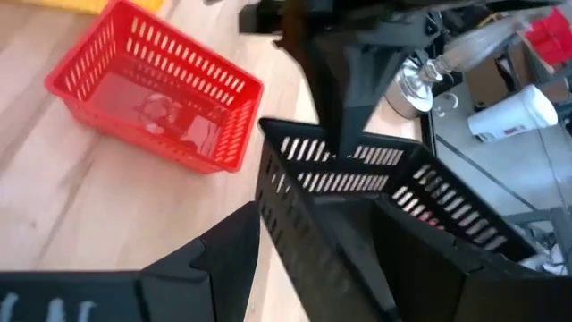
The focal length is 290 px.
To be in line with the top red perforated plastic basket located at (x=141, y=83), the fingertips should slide 6.2 inches to the left.
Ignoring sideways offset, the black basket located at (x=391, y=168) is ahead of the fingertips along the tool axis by 4.8 inches.
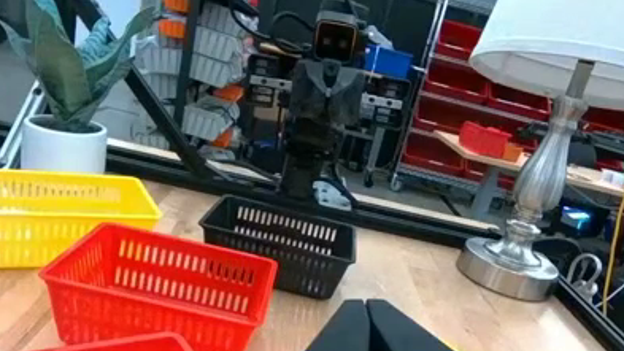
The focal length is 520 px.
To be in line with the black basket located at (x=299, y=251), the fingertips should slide 0.9 inches to the left.
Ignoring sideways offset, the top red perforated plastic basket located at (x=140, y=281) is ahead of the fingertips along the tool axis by 11.9 inches.
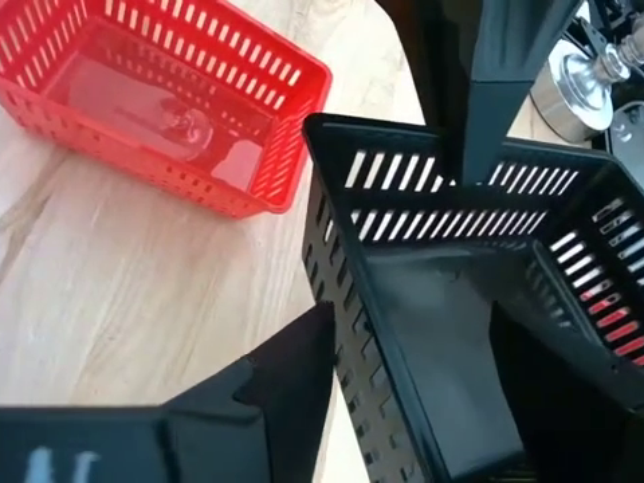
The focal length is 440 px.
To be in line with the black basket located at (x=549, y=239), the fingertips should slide 3.1 inches to the right.
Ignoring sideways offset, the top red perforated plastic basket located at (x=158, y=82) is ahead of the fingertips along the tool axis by 7.8 inches.
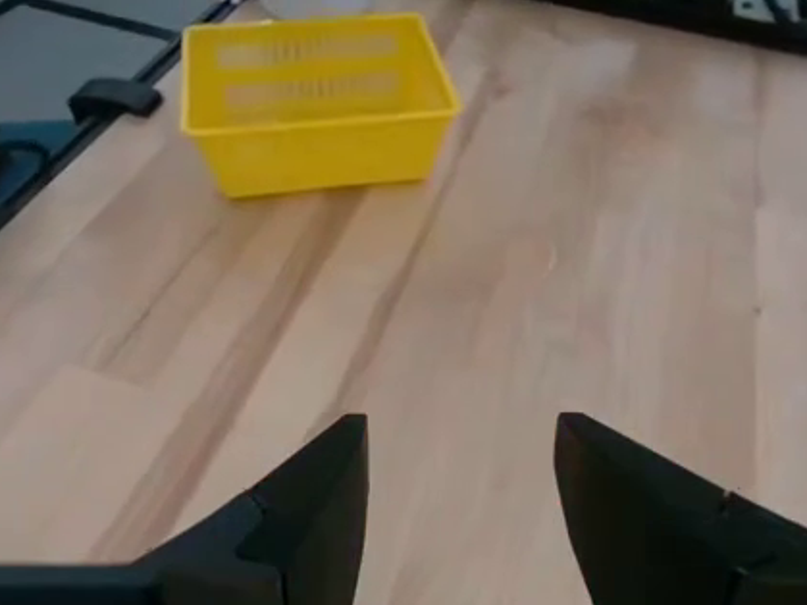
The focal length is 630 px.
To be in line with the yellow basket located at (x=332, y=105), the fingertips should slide 2.3 inches to the left.
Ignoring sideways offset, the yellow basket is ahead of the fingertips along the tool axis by 14.5 inches.
